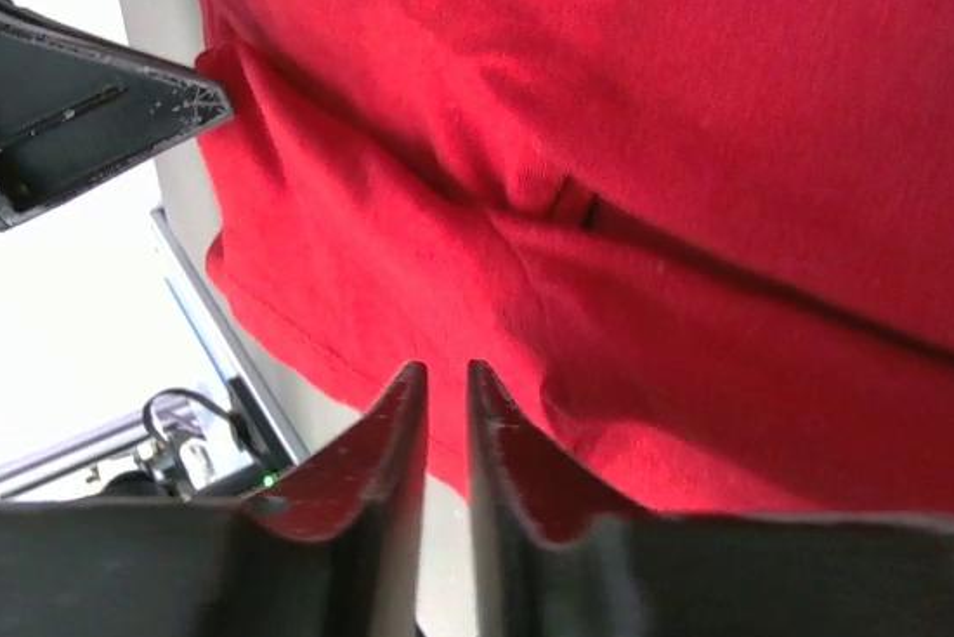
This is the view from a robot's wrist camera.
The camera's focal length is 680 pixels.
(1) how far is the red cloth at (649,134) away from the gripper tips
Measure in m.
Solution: 0.066m
